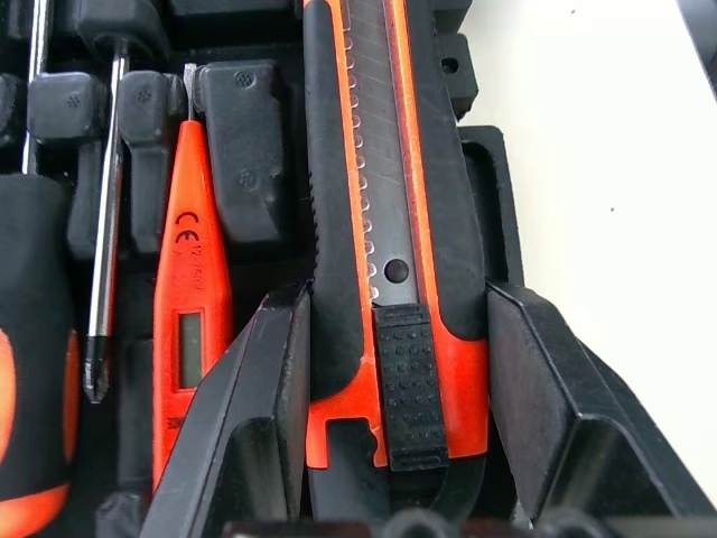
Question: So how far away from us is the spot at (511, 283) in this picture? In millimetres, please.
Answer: 93 millimetres

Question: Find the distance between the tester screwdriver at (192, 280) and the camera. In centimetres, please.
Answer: 10.2 centimetres

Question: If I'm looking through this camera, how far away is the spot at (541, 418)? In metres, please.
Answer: 0.068 metres

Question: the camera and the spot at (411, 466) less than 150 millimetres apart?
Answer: Yes

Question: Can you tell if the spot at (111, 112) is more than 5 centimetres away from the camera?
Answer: Yes

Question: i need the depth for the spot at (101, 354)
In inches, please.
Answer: 4.0 inches

